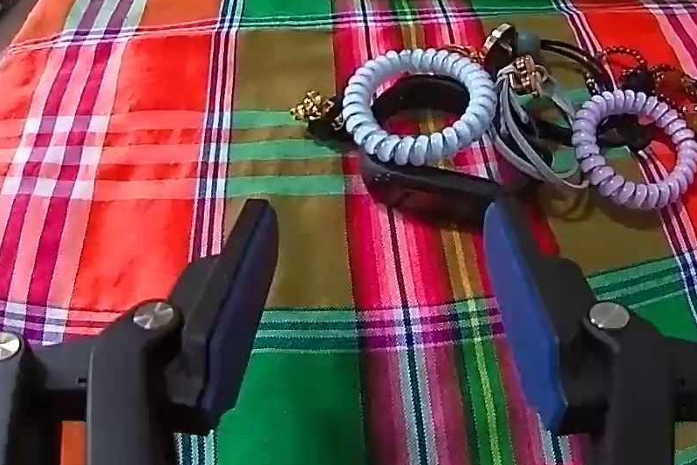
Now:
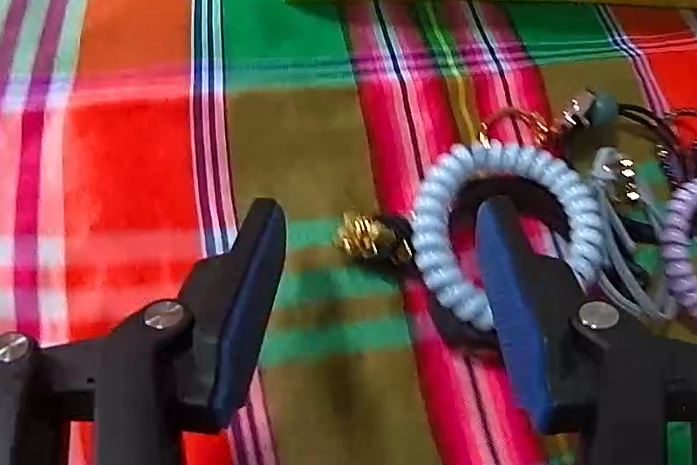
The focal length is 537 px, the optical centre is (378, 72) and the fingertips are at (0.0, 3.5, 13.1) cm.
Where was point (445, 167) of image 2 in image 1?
[377, 61]
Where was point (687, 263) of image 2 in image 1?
[593, 146]
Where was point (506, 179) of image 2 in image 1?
[427, 75]
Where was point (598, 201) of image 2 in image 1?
[500, 87]
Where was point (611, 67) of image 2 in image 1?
[549, 21]
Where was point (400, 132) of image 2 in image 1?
[360, 57]
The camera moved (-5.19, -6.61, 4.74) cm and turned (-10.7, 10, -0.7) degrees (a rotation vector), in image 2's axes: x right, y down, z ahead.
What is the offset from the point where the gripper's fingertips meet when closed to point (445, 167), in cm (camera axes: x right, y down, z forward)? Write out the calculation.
Same point in image 1: (377, 61)
Lens distortion: small
Without the rotation = (377, 61) rotated by (10.7, -10, 0.7) degrees = (282, -43)
Shift in y = -43 - 167 = -210 px
Pixels from centre = -43 - 72 = -115 px
Depth = (focal length · move down - pixels from centre · move ahead) / shift = (537 · (-6.61) - (-115) · 4.74) / (-210) = (-3549.57 - (-545.1)) / (-210) = -3004.47 / (-210) = 14.3 cm
Right of the camera = (x - centre x) · depth / focal length = (445 - 378) · 14.3 / 537 = 1.8 cm
Down from the camera = (y - centre y) · depth / focal length = (167 - 72) · 14.3 / 537 = 2.5 cm
From the fingertips = (right, down, depth) - fingertips = (1.8, 2.5, 14.3) - (0.0, 3.5, 13.1) = (1.8, -1.0, 1.2) cm
Between the fingers? maybe
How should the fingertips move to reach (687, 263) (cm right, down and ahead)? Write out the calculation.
Same point in image 1: (593, 146)
Lens distortion: too large to triangulate
Estimated depth ≈ 13.8 cm
Right of the camera ≈ 9.5 cm
Down from the camera ≈ 5.9 cm
From the fingertips = (right, down, depth) - fingertips = (9.5, 5.9, 13.8) - (0.0, 3.5, 13.1) = (9.5, 2.4, 0.7) cm
Between the fingers? no
